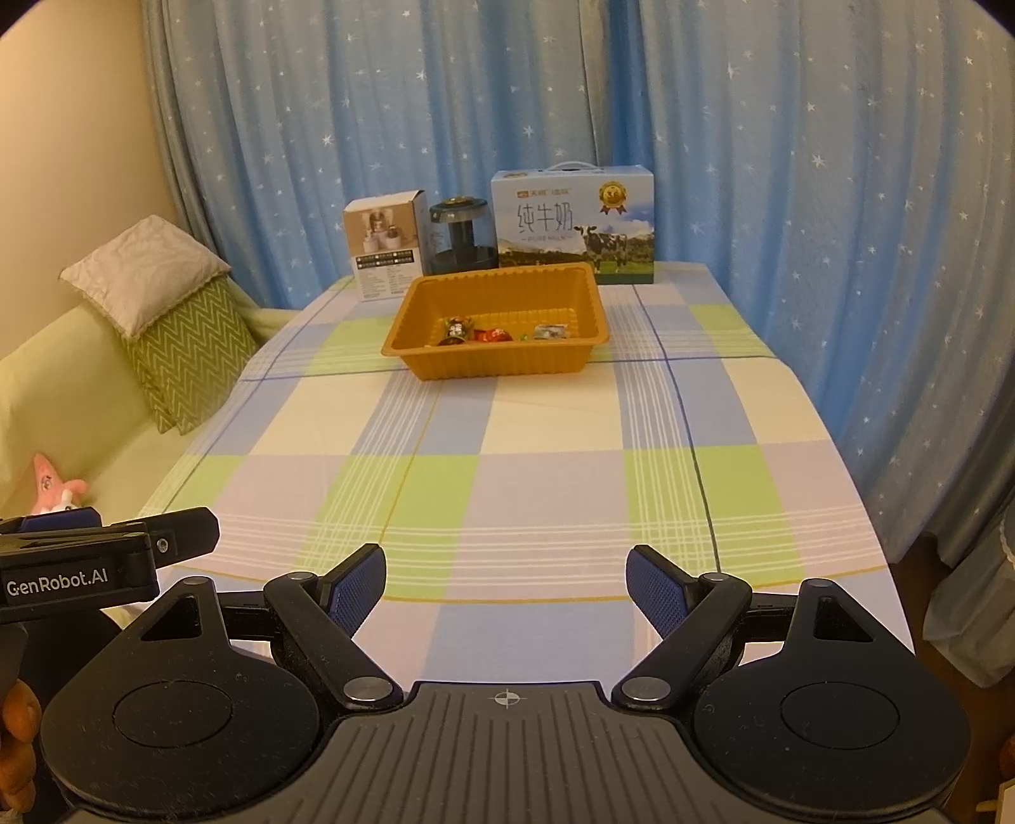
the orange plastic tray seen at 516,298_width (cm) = 27
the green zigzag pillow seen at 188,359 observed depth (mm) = 1154
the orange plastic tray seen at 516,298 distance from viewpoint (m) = 0.70
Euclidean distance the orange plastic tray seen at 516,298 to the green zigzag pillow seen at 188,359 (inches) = 41
